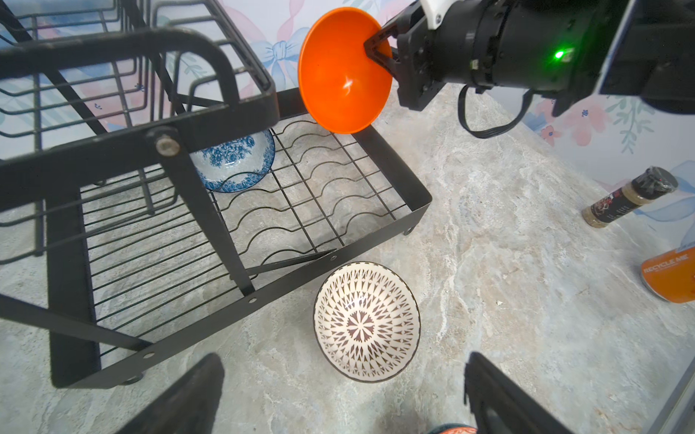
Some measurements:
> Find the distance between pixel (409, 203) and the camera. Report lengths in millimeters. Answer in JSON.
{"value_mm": 382}
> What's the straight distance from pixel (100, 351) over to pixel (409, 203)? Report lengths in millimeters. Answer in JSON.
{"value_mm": 398}
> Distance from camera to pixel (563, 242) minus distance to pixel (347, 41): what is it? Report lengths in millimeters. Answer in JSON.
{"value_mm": 140}
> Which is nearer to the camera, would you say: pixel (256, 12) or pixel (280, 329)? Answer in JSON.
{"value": "pixel (280, 329)"}
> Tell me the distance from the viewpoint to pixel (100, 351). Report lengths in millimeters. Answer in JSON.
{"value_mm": 247}
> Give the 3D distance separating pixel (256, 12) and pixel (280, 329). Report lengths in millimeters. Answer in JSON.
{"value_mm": 461}
